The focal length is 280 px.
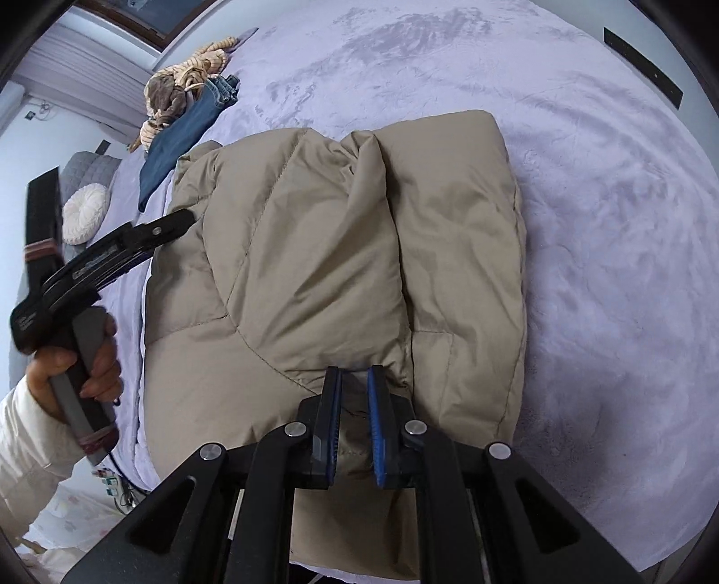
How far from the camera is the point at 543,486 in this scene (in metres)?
0.048

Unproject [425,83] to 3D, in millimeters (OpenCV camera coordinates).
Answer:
(82, -253, 229)

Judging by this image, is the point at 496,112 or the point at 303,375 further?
the point at 496,112

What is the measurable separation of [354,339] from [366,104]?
11.35 inches

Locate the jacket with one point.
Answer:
(314,247)

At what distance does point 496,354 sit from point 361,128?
0.266 metres

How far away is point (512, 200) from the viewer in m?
0.105

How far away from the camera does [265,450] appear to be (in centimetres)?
6.8

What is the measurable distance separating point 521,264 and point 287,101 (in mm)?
437

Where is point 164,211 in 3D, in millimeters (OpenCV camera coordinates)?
(-443, -224, 509)

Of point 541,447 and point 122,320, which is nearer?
point 541,447

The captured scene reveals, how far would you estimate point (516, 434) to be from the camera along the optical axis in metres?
0.131

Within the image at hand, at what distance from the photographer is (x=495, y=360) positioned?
102 millimetres

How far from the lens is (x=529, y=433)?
127mm

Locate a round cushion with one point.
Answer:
[85, 210]

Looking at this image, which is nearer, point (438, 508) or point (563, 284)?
point (438, 508)

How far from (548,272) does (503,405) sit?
9.5cm

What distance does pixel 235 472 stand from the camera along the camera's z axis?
64mm

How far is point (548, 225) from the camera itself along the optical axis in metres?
0.144
